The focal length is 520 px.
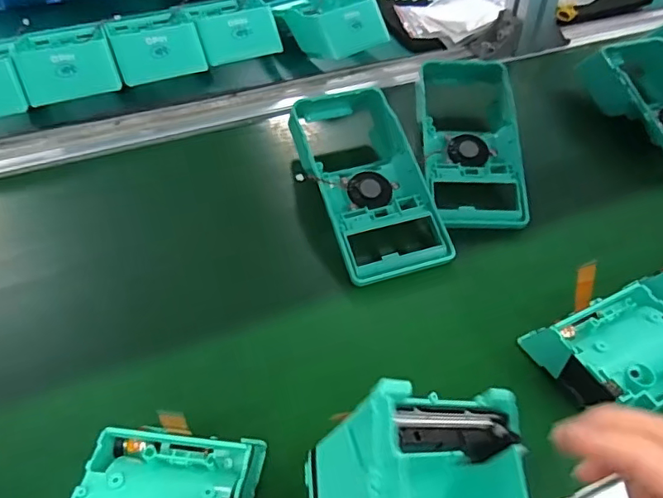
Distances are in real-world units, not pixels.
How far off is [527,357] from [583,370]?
0.045 meters

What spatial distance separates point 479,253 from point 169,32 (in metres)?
0.356

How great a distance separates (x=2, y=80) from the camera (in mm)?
464

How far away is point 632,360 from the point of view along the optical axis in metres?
0.282

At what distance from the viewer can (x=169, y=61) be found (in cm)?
50.8

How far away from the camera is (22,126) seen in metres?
0.516

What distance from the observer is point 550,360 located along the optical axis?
12.04 inches

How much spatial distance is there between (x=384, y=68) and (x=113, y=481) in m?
0.470

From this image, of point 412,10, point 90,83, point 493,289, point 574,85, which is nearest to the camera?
point 493,289

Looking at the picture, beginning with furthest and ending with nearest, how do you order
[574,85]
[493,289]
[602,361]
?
[574,85] → [493,289] → [602,361]

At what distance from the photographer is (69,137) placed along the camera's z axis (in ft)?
1.618

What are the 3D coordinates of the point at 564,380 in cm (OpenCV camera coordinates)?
(13.8, 7.7, 30.0)

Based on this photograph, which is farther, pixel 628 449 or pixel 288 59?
pixel 288 59

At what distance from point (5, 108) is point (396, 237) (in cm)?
35.2

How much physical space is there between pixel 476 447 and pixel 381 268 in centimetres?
18.5

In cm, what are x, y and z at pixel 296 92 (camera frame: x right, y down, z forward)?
(-3.5, -16.3, 54.7)

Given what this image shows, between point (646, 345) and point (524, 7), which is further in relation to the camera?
point (524, 7)

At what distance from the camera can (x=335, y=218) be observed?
1.257 feet

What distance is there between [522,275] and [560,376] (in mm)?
95

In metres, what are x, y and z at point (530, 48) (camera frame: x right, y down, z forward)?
(0.227, -0.228, 0.580)

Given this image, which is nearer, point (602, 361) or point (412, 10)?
point (602, 361)

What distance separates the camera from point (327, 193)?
39.5cm

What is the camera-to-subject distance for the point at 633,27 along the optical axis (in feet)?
2.043
